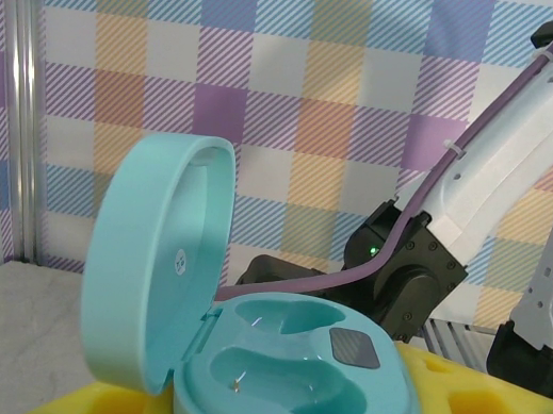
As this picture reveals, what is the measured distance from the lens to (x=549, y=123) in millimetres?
283

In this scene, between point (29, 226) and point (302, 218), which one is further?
point (29, 226)

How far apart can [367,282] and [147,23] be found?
1.953 ft

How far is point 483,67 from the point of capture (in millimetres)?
624

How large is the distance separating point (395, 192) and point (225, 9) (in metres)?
0.400

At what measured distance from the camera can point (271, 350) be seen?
0.079 m

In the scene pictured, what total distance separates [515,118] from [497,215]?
2.73 inches

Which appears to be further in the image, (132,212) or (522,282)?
(522,282)

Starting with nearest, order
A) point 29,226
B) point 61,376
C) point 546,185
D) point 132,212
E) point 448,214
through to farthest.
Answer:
point 132,212 → point 448,214 → point 61,376 → point 546,185 → point 29,226

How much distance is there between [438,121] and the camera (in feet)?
2.136

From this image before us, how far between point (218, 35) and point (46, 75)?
311 millimetres

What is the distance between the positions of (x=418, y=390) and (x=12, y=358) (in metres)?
0.548

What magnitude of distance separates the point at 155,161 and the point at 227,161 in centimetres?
2.6

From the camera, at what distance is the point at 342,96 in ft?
2.184

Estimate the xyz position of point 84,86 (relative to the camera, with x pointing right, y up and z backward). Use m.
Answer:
(-0.327, 0.205, -0.727)

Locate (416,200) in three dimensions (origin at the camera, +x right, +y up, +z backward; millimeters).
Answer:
(102, 5, -302)

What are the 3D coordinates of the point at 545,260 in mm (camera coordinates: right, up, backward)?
(242, -48, -364)

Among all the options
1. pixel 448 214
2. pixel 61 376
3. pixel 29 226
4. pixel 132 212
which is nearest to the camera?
pixel 132 212

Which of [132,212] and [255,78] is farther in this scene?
[255,78]

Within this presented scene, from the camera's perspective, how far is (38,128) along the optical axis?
74.7 cm

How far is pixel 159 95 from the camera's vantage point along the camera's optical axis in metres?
0.711

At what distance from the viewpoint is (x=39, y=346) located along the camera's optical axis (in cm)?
51.3

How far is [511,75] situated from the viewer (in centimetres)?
61.9
